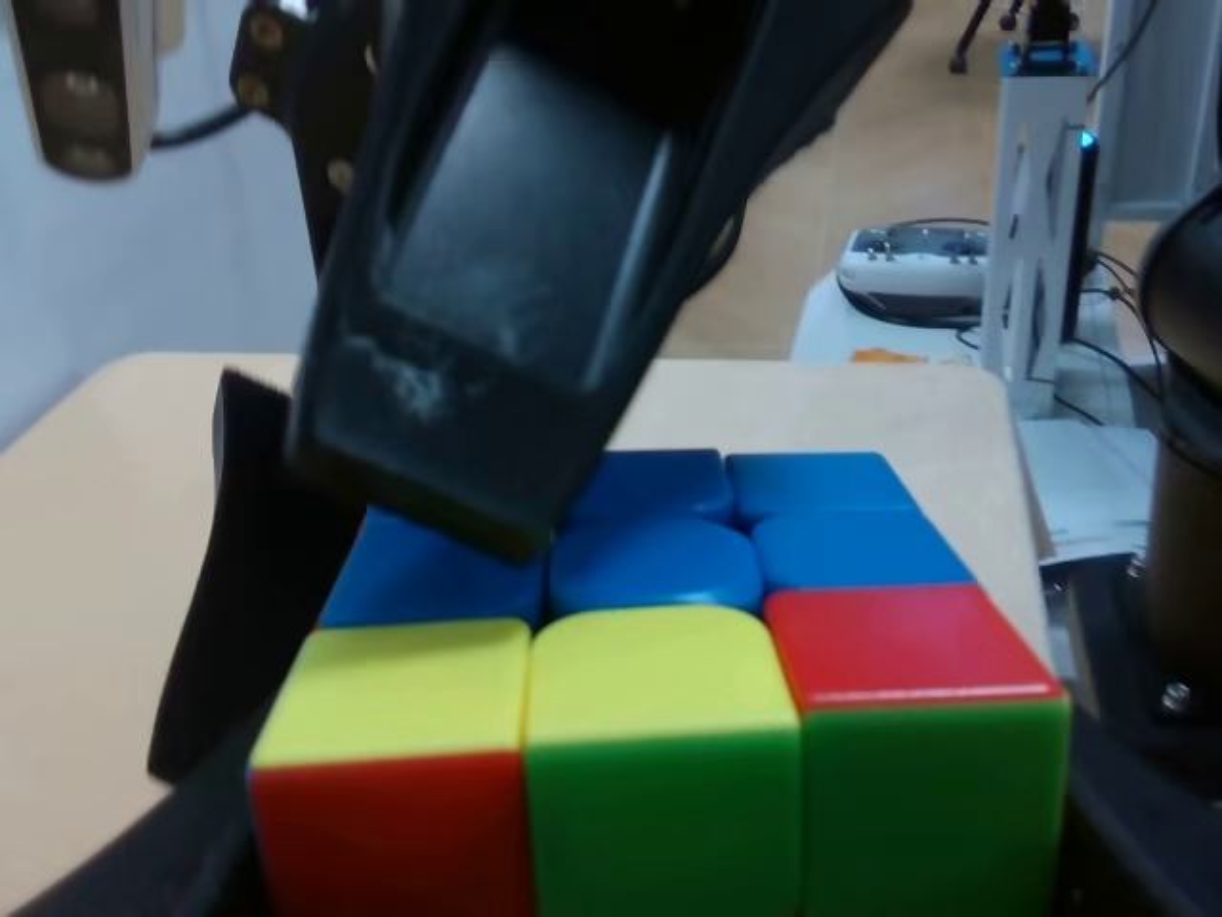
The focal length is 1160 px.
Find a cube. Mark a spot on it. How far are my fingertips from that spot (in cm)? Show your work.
Where the fingertips would meet: at (652, 730), depth ≈ 12.0 cm
Cube: at (663, 749), depth ≈ 7.1 cm
Ahead = object depth − fingertip depth = 7.1 − 12.0 = -4.9 cm
Right of the fingertips ≈ -0.1 cm
Down from the fingertips ≈ -1.0 cm
Straight-line distance = √(ahead² + right² + down²) = √((-4.9)² + (-0.1)² + (-1.0)²) = 5.0 cm
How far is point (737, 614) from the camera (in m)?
0.085
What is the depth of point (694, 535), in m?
0.097
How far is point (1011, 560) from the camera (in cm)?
53.1
